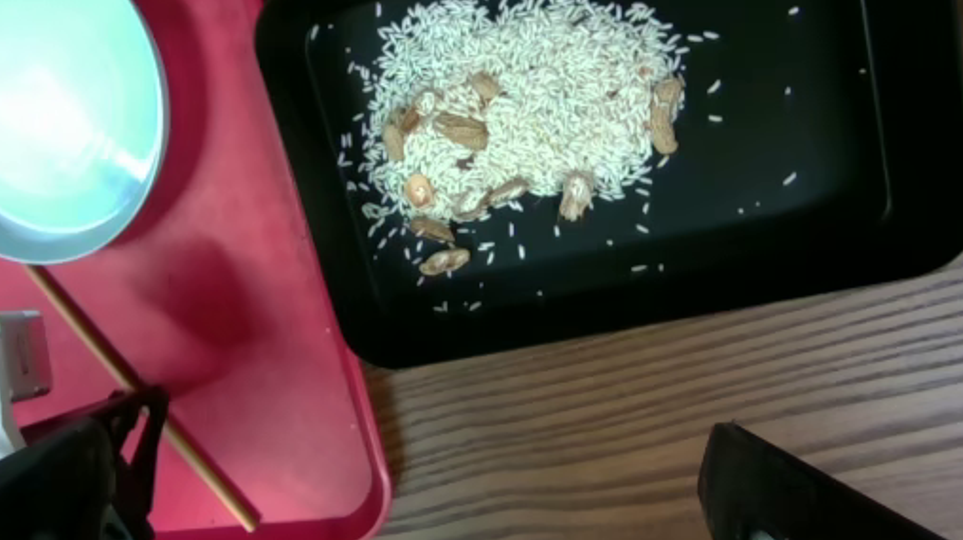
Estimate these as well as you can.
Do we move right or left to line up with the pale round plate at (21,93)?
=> That's left.
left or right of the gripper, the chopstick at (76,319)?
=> Left, I think.
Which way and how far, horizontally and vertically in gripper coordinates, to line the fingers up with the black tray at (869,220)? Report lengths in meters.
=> It's 0.21 m right and 0.04 m down.
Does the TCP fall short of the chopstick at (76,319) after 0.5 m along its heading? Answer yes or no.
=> no
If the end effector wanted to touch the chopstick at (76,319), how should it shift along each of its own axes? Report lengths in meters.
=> Go 0.20 m left, 0.14 m down and 0.25 m forward.
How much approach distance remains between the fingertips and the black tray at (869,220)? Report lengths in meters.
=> About 0.18 m.
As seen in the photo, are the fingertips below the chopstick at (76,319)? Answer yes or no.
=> Yes.
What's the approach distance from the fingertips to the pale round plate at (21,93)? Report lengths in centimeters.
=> Still 28 cm.
